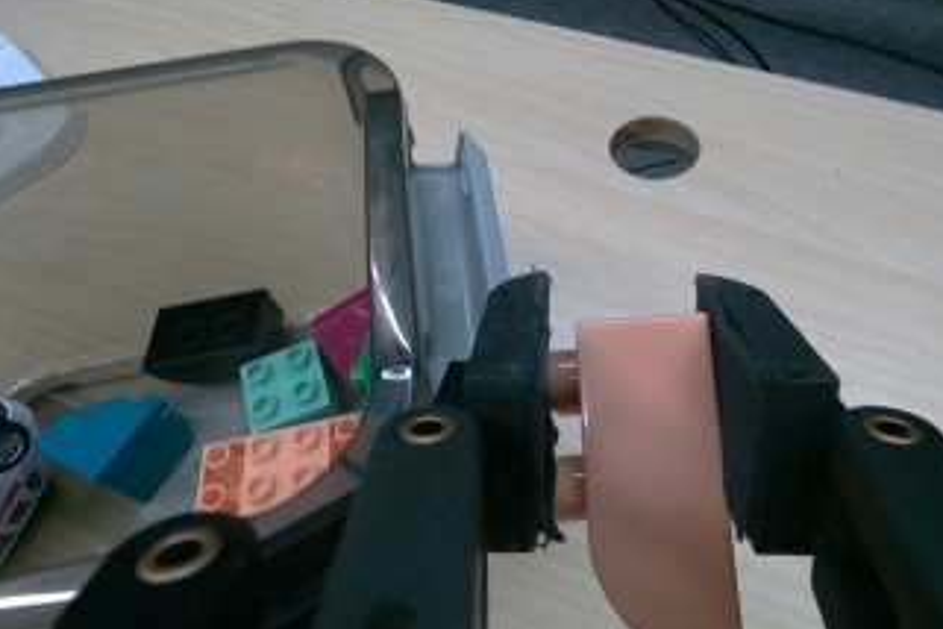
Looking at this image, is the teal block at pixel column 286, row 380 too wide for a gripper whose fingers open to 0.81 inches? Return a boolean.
true
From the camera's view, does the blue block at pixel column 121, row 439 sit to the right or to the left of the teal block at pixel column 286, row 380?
left
